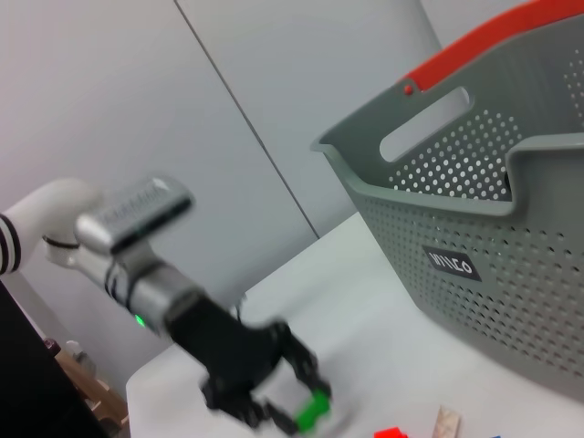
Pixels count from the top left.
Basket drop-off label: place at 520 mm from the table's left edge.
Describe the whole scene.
A white robot arm with a dark gripper reaches down over a white table, blurred as if moving. A grey perforated plastic basket with a red-orange part on its rim stands on the right, and a few small objects lie at the bottom edge of the view. Behind the table is a plain, pale wall or panel with a thin dark seam.
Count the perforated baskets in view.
There is one perforated basket.
If I drew a straight line from the plain grey wall at 138,91 to the point at 392,399, how long would it be? Give it in millimetres.
approximately 576 millimetres
Say the depth of the plain grey wall at 138,91. Give it in millimetres.
approximately 804 millimetres
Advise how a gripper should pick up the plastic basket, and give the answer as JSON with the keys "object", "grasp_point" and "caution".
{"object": "grey plastic basket", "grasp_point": "the rim or the handle opening in the side", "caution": "lift slowly and keep it level so that anything inside does not spill"}
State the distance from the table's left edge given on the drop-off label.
The label gives 520 mm.
